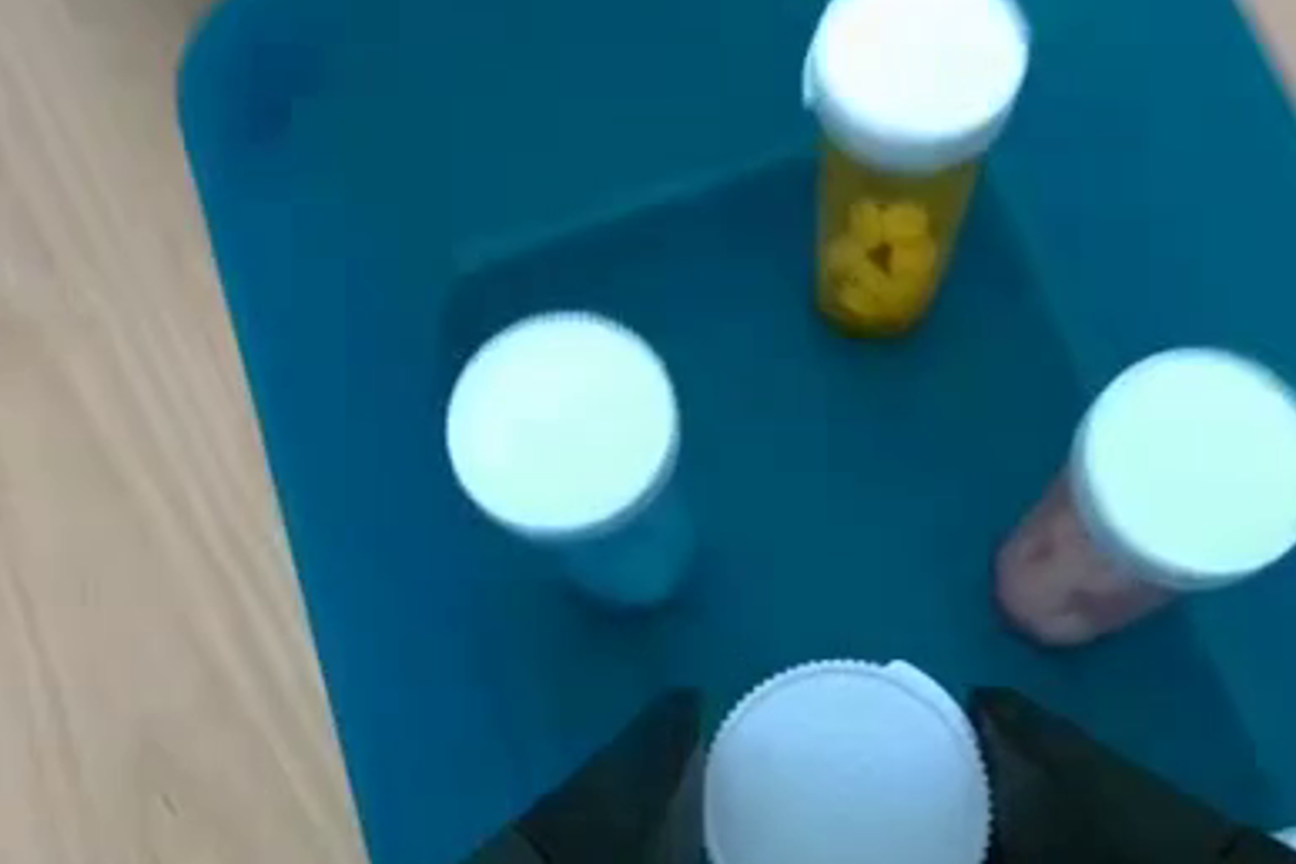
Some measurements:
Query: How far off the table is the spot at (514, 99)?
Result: 3.5 cm
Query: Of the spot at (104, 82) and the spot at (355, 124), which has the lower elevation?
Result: the spot at (104, 82)
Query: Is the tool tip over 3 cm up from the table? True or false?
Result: true
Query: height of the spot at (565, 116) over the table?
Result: 2.8 cm
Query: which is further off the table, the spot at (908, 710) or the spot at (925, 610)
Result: the spot at (908, 710)
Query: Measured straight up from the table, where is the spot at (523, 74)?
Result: 3.9 cm
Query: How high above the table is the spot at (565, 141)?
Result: 2.3 cm
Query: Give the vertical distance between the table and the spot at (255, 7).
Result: 6.5 cm
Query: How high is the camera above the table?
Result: 17.7 cm
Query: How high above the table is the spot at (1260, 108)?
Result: 6.4 cm
